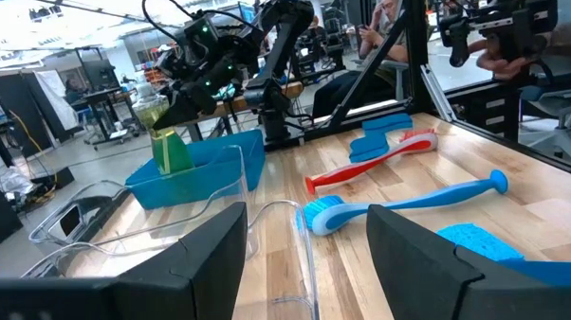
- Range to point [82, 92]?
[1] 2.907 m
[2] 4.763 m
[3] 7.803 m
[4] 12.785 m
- 2
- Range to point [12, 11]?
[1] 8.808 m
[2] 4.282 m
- 2
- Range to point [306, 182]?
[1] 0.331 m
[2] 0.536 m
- 2
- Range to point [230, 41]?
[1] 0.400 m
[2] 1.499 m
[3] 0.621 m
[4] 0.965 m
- 3
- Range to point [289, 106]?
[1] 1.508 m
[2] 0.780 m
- 2
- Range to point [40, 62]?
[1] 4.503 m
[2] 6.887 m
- 1
